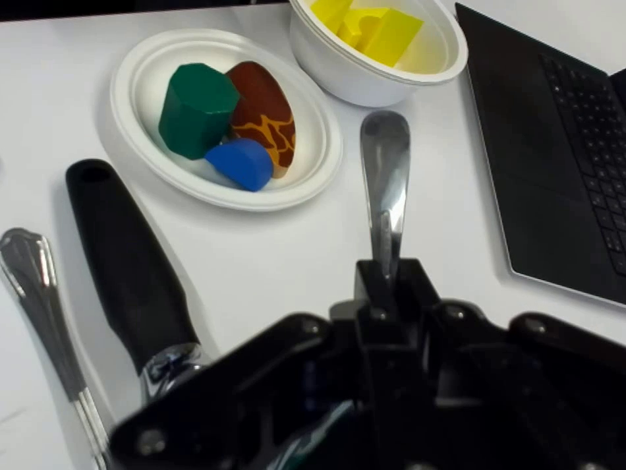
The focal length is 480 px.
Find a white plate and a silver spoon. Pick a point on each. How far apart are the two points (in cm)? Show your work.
White plate: at (217, 48), depth ≈ 34.2 cm
Silver spoon: at (384, 132), depth ≈ 17.8 cm
Gap across the image ≈ 13.1 cm
Depth gap = 34.2 − 17.8 = 16.4 cm
Straight-line distance = √(gap across the image² + depth gap²) = √(13.1² + 16.4²) = 21.0 cm
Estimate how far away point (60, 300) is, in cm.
22.6
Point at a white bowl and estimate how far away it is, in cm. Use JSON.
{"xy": [372, 84], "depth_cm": 34.9}
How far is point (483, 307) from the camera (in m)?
0.33
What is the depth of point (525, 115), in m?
0.47
